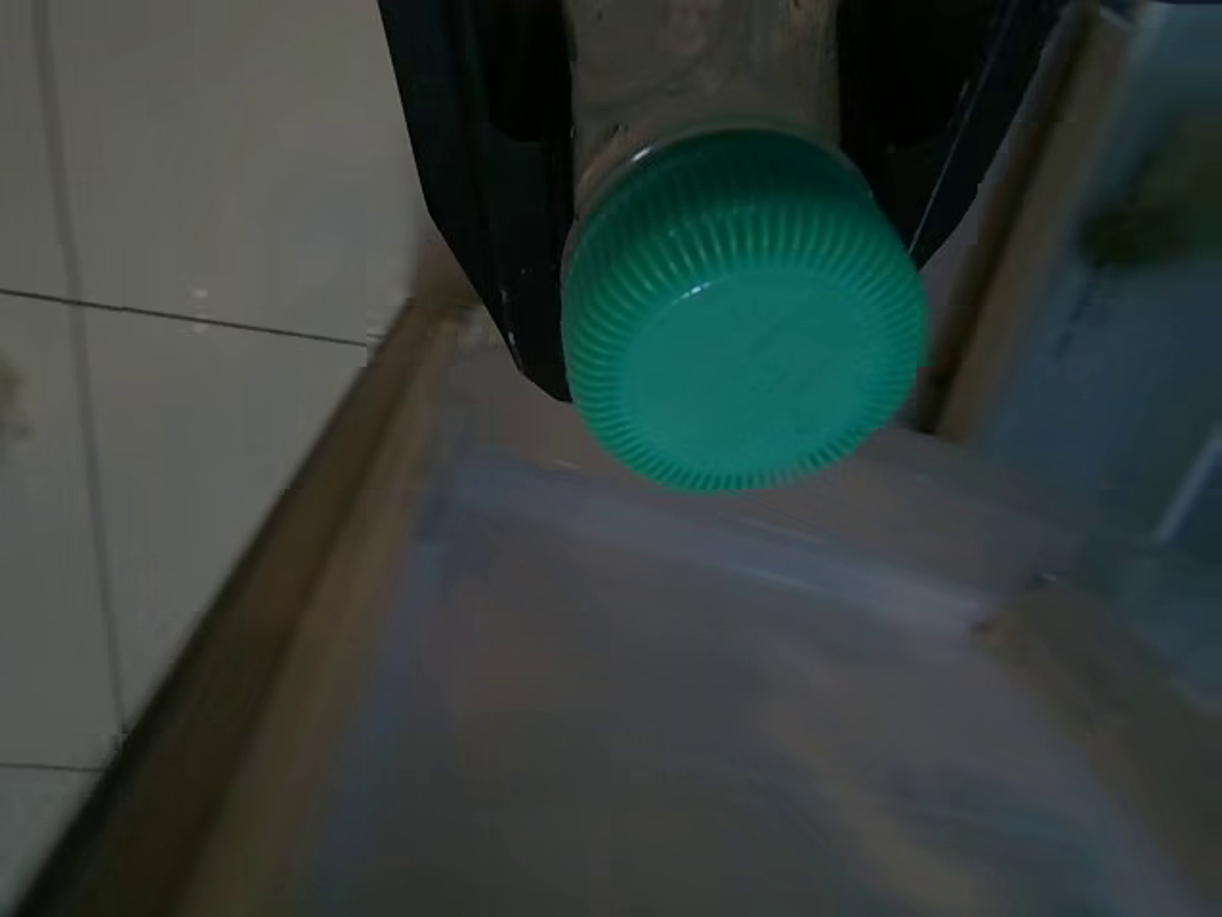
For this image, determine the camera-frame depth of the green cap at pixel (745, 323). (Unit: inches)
2.5
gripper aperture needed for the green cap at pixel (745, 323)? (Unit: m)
0.030
